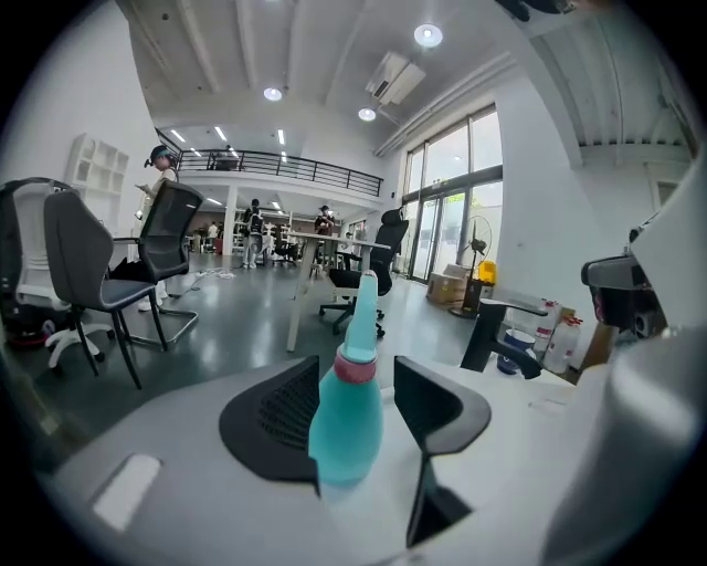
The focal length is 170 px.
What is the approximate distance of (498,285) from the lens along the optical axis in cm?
215.7

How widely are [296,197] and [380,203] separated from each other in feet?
9.971

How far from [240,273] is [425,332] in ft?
10.085

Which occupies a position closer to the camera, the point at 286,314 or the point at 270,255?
the point at 286,314

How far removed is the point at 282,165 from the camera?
15.698 ft

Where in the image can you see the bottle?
(345, 415)

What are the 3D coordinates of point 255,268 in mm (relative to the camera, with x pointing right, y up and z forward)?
(-2233, 265, 3406)

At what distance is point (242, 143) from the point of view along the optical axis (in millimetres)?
5071

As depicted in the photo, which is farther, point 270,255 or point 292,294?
point 270,255

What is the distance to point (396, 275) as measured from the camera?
4893 millimetres

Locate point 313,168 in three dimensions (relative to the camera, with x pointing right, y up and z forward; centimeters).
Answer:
(-146.8, 386.6, 507.0)

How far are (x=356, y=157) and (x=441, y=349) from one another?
6518 millimetres

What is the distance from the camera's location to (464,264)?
3090mm

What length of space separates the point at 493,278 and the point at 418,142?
454.0 centimetres

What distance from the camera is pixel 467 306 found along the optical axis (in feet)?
7.862

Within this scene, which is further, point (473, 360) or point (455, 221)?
point (455, 221)

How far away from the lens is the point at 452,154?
10.423 feet

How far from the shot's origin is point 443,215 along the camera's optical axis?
365.0 cm
